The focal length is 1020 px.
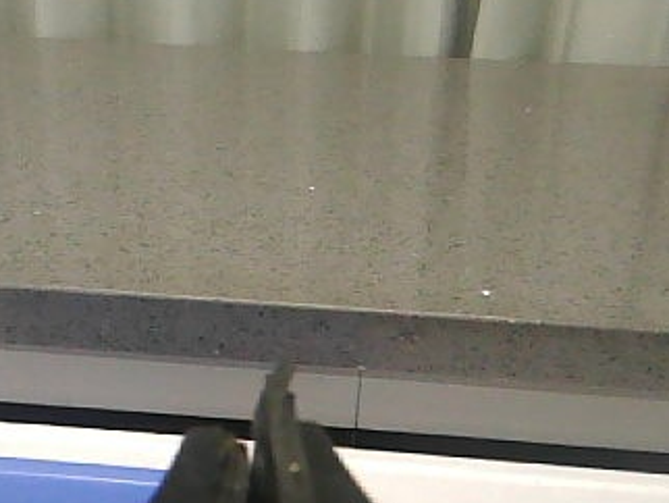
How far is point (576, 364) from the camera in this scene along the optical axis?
59.7 centimetres

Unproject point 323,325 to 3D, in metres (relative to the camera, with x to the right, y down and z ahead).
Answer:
(-0.007, 0.043, 0.593)

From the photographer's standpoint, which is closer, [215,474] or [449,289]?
[215,474]

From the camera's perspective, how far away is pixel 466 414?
2.037 feet

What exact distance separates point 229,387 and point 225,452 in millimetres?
519

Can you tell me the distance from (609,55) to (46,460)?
2.633ft

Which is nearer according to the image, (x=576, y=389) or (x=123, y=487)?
(x=123, y=487)

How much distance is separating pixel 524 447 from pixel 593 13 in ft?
2.13

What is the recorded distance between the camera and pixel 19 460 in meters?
0.54

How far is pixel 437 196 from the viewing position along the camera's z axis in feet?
2.49

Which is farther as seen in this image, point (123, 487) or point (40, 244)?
point (40, 244)

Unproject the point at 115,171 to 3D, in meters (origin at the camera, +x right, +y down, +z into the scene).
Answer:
(-0.169, -0.062, 0.774)

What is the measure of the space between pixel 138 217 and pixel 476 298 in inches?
9.50

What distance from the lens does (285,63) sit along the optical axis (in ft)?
3.63

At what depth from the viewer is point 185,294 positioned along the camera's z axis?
593 mm

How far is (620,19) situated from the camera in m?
1.13

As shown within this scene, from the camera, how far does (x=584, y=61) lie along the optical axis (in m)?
1.15

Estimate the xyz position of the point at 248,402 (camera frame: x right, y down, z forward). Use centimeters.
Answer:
(-5.3, 9.3, 62.4)

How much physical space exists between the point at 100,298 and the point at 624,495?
323 mm

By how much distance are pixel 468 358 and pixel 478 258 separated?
0.283 feet

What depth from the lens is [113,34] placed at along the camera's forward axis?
1178mm

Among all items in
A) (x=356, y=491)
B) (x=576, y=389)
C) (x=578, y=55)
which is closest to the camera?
(x=356, y=491)

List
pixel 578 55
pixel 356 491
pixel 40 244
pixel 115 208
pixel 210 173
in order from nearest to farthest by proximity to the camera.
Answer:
pixel 356 491
pixel 40 244
pixel 115 208
pixel 210 173
pixel 578 55
